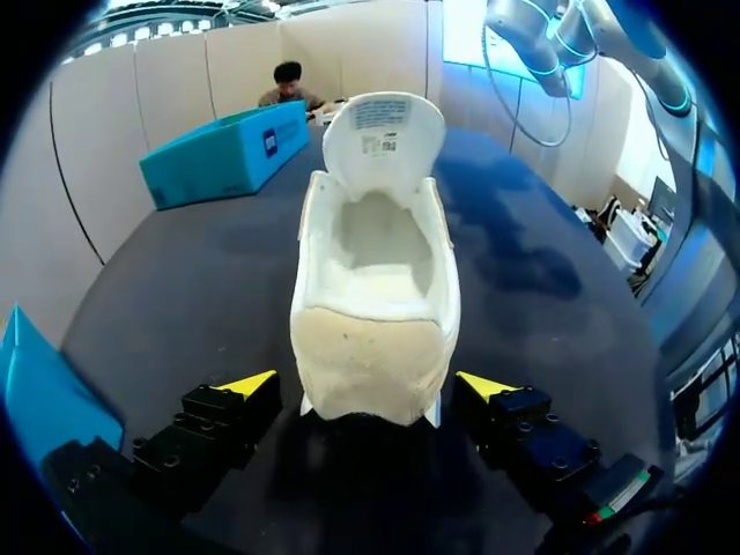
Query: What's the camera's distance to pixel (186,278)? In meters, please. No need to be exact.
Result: 0.24m.
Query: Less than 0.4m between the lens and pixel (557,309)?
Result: Yep.
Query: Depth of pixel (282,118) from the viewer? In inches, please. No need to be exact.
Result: 17in.
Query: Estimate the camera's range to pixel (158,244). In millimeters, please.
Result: 304mm.
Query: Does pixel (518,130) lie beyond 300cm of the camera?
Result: Nope.
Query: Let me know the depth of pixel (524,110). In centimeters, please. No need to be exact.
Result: 133cm.
